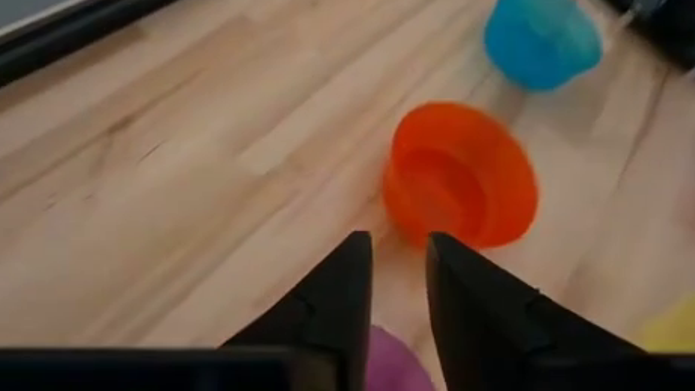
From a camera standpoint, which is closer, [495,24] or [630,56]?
[495,24]

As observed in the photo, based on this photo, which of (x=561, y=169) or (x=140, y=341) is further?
(x=561, y=169)

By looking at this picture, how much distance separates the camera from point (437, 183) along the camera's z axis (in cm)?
38.7

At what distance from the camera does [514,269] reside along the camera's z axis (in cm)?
37.7

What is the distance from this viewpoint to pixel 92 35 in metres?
0.350

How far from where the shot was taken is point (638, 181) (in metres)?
0.473

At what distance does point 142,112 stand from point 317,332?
12.31 inches

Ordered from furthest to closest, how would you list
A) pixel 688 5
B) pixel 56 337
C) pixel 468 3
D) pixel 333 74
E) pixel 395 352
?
pixel 688 5, pixel 468 3, pixel 333 74, pixel 395 352, pixel 56 337

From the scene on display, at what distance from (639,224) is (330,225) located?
30.2cm

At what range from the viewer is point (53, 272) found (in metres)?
0.275

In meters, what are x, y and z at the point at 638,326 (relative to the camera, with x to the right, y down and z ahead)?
(0.237, 0.107, 0.391)

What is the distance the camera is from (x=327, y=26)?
1.409 ft

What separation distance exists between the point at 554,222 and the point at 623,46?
1.031 feet

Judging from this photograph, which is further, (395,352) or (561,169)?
(561,169)

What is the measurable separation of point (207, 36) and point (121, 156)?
124 millimetres

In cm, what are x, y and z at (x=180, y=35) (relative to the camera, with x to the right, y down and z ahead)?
(-12.9, -12.3, 37.4)

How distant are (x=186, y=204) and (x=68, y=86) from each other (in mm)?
114

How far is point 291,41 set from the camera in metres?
0.408

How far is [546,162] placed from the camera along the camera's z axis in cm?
44.2

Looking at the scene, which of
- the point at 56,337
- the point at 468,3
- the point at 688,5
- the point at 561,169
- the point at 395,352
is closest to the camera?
the point at 56,337

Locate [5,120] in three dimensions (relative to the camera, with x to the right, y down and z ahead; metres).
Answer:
(-0.211, -0.047, 0.303)

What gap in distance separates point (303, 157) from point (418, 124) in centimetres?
9.0

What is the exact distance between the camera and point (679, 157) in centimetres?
51.4
